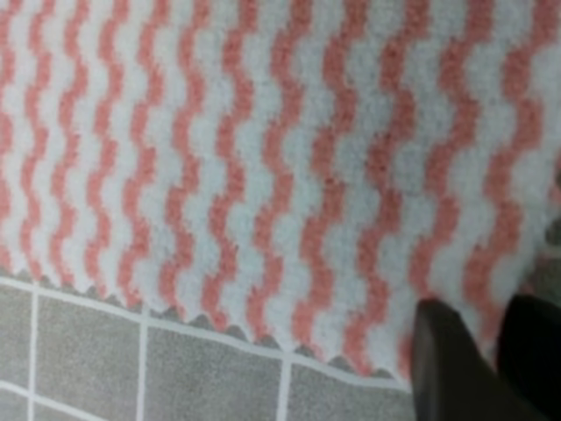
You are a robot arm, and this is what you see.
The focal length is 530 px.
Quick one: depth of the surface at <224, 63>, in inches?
5.7 in.
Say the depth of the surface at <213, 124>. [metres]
0.148 m.
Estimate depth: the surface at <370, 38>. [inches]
5.1 in.
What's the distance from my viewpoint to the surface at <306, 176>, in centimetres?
13.9 cm.
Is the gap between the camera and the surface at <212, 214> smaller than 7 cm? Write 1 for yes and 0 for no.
0
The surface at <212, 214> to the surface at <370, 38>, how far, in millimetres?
63 mm.
